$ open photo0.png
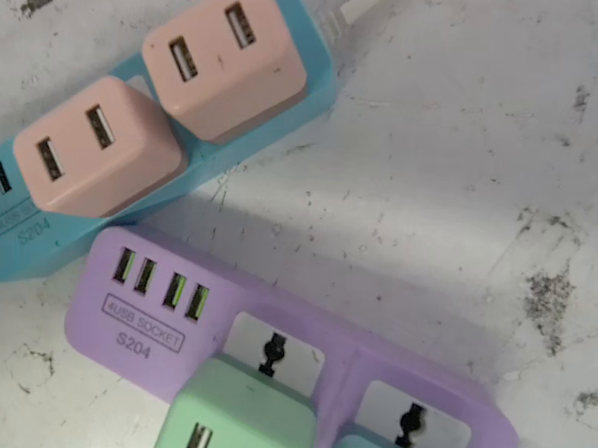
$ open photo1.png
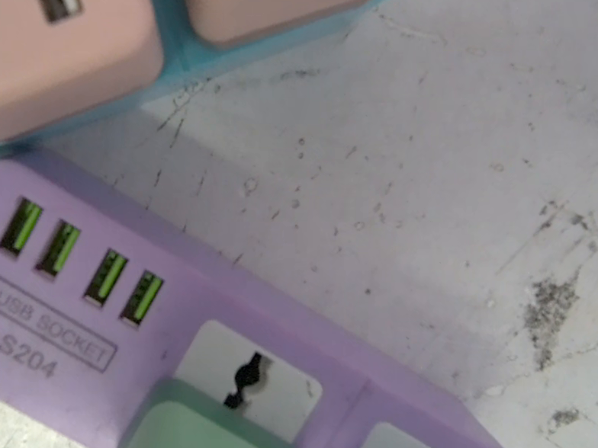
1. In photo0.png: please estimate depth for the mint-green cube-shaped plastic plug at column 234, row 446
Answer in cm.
13.9 cm
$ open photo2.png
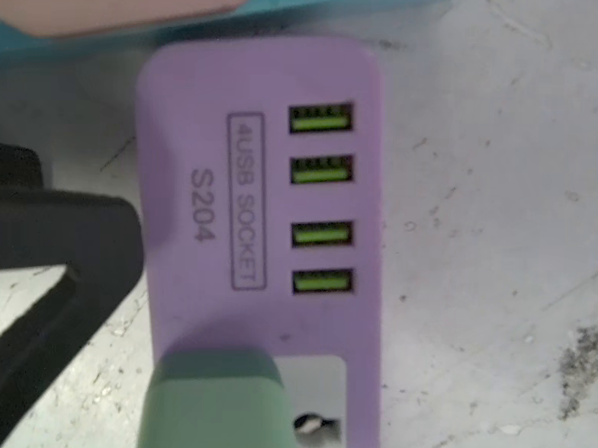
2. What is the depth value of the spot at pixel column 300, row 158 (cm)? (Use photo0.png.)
21.4 cm
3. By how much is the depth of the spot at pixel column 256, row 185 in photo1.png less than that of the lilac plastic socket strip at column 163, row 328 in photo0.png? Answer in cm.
3.8 cm
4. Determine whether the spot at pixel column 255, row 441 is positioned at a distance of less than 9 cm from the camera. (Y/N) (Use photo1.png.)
N
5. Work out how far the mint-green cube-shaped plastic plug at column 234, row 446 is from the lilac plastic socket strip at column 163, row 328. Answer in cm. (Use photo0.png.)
6.2 cm
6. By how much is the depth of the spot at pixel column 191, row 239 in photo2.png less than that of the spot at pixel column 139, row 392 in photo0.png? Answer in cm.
11.6 cm
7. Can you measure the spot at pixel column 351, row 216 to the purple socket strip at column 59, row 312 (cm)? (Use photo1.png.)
8.6 cm
